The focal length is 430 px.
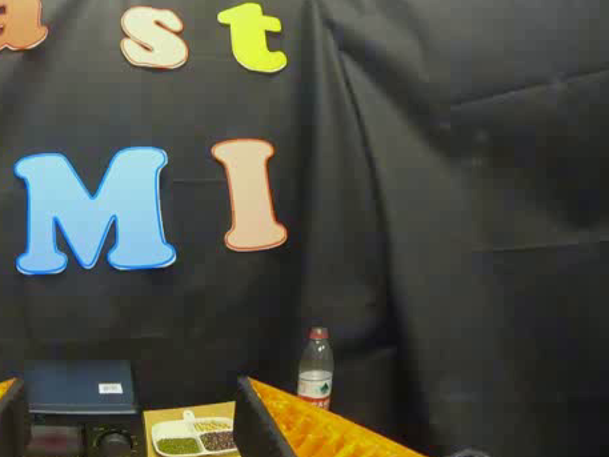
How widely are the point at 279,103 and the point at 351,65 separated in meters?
0.243

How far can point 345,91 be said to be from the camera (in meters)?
1.107

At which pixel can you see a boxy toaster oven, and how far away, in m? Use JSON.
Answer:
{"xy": [81, 440], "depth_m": 0.369}

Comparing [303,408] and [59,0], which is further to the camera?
[59,0]

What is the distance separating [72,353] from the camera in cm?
76.6

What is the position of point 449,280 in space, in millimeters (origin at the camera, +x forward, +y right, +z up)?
(844, 309, -120)

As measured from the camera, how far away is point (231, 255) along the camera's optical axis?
97.4cm

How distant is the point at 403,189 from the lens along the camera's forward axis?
0.960m

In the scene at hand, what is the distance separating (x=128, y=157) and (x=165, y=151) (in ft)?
0.295

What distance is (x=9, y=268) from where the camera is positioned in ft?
2.358

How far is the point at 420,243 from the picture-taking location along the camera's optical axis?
91.2 centimetres

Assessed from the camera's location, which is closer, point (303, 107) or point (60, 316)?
point (60, 316)

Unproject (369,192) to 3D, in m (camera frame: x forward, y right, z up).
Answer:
(1.053, 0.165, 0.097)

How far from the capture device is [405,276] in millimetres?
929

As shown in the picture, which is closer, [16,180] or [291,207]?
[16,180]

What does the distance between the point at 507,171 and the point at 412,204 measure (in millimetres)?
248

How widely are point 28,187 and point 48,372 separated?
1.612 feet

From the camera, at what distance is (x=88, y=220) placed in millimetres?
817
